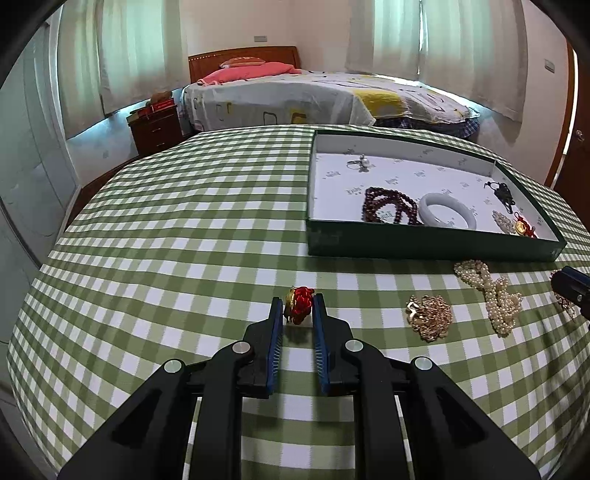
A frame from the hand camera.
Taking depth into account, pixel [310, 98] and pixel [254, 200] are 55 centimeters apart.
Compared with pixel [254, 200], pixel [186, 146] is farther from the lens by 17 centimeters.
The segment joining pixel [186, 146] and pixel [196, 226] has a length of 30 centimeters.
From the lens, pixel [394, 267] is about 16 centimeters away.
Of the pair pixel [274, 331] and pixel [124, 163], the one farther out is pixel [124, 163].
